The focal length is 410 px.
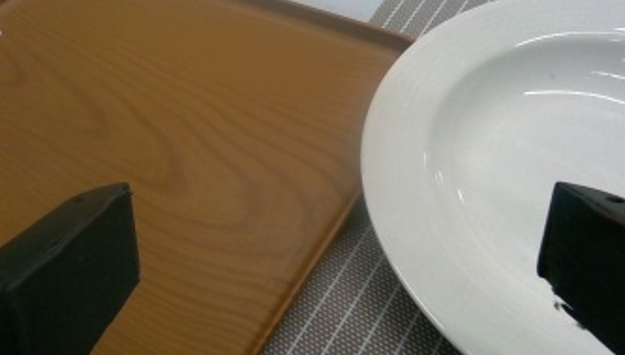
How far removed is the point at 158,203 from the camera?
0.222 m

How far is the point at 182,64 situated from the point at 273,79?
68 mm

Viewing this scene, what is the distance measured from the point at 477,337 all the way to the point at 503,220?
2.58 inches

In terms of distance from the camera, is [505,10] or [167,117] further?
[167,117]

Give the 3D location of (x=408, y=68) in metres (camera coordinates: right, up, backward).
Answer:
(0.048, 0.055, -0.207)

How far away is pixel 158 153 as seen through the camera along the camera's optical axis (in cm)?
24.0

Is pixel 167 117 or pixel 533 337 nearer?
pixel 533 337

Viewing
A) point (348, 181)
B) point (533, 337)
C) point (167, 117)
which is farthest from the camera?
point (167, 117)

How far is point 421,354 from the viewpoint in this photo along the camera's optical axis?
6.77 inches

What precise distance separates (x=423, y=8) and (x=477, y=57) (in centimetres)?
8.8

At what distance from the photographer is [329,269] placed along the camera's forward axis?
19.5 cm

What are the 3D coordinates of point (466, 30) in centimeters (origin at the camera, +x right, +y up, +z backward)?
(8.1, 7.8, -21.7)

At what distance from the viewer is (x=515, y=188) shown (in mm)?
197

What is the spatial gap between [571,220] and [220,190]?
0.172 m

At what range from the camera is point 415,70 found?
0.207m

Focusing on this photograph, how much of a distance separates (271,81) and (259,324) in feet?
0.482

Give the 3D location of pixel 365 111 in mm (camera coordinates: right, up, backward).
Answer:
(30, 38, -237)

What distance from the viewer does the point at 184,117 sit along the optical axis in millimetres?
252

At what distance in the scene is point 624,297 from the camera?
0.073 m

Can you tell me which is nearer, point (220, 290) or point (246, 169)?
point (220, 290)

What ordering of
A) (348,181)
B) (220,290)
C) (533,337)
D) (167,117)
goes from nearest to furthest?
(533,337)
(220,290)
(348,181)
(167,117)

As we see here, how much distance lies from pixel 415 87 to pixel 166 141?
0.148 m

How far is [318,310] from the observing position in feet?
0.609
